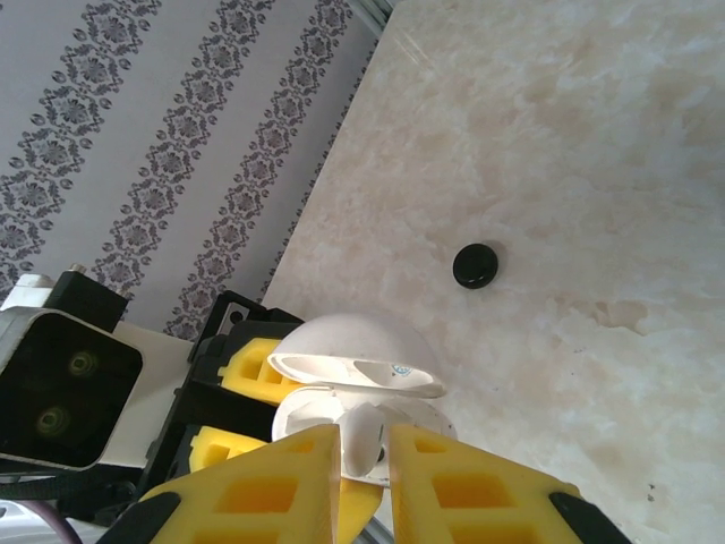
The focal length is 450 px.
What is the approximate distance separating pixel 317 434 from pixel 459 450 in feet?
0.09

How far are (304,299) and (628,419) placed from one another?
0.44m

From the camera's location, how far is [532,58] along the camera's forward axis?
1.725ft

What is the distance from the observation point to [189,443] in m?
0.15

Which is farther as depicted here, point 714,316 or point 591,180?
point 591,180

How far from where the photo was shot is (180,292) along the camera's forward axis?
0.72 meters

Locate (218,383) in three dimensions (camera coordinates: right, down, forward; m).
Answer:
(-0.051, 0.038, 0.157)

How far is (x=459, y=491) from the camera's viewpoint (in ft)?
0.23

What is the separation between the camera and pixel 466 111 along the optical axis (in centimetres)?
57.1

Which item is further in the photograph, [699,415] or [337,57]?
[337,57]

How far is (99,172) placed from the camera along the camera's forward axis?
607 mm

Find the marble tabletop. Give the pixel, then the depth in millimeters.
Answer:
[590, 170], 431 millimeters

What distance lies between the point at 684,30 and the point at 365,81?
1.534 feet

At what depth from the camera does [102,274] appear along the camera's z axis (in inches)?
25.19

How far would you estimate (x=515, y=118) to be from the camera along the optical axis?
51.4 centimetres

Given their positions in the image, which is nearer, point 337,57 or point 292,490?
point 292,490

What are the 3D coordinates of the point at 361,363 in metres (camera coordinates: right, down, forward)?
(0.000, 0.021, 0.107)

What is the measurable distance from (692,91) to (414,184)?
0.996 ft
